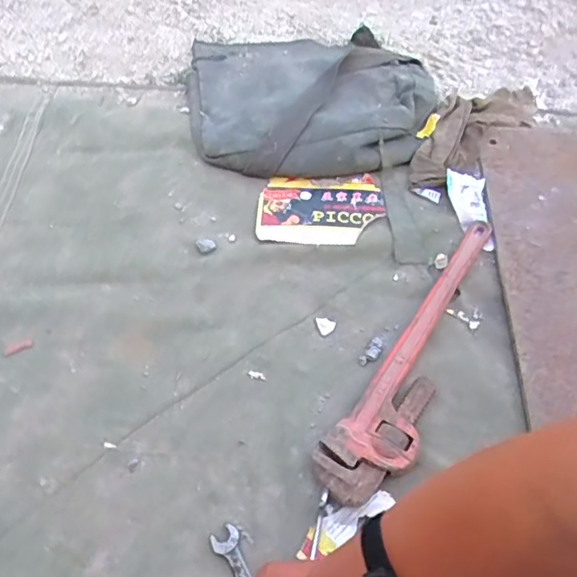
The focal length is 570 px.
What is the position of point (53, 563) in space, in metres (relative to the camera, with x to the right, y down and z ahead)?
(-0.223, 0.261, 0.539)

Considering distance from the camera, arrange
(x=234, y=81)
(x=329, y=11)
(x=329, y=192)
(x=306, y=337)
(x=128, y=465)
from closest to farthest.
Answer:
(x=128, y=465), (x=306, y=337), (x=329, y=192), (x=234, y=81), (x=329, y=11)

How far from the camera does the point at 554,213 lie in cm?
72.7

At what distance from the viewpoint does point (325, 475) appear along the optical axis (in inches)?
22.72

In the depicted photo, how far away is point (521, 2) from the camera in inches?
37.96

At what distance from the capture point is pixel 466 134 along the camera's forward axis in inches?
30.72

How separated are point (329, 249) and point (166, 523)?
1.177ft

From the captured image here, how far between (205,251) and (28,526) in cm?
35.1

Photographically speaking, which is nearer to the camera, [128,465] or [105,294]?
[128,465]

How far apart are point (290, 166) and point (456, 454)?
1.346 feet

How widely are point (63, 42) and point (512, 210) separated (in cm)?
74.4

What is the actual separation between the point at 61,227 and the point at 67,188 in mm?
63

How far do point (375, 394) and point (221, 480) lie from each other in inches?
7.26

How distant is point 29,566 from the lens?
537 mm

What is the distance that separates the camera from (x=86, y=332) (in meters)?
0.65

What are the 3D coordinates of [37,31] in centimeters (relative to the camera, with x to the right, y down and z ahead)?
(-41.1, -42.0, 93.2)

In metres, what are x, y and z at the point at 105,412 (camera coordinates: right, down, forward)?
(-0.197, 0.134, 0.613)

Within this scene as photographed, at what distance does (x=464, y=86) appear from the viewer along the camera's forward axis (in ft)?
2.91

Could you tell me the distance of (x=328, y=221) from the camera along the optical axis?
2.405ft

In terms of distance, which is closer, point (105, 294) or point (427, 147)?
point (105, 294)

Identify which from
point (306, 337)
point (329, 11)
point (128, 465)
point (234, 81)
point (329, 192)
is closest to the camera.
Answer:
point (128, 465)

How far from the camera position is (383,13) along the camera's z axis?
3.182 feet

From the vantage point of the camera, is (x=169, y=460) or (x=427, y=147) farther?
(x=427, y=147)
